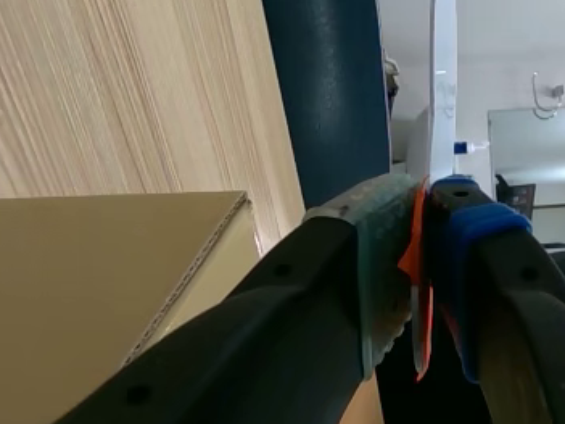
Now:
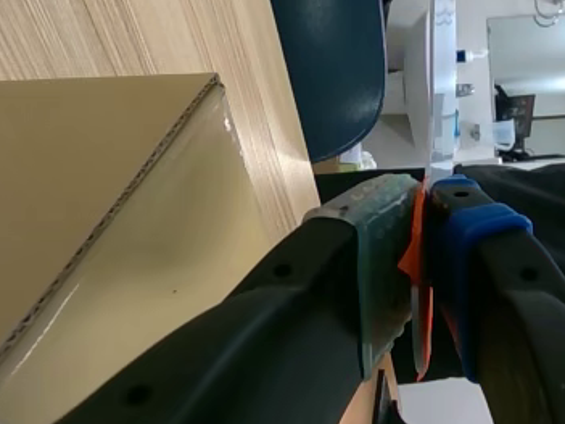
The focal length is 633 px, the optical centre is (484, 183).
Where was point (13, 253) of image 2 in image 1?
[67, 362]
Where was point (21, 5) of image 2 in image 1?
[63, 120]
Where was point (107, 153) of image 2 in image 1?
[148, 268]
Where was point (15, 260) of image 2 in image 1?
[69, 368]
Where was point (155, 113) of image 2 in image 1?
[190, 230]
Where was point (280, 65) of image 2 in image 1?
[290, 163]
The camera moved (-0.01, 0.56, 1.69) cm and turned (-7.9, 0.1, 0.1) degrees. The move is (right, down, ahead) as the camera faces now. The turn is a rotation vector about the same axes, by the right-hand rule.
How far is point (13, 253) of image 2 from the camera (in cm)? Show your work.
Match in image 1: (67, 362)
Lens distortion: too large to triangulate
Depth by eye ≈ 10.4 cm
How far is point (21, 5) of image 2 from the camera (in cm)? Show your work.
Match in image 1: (63, 120)
Lens distortion: too large to triangulate
Depth by eye ≈ 23.1 cm
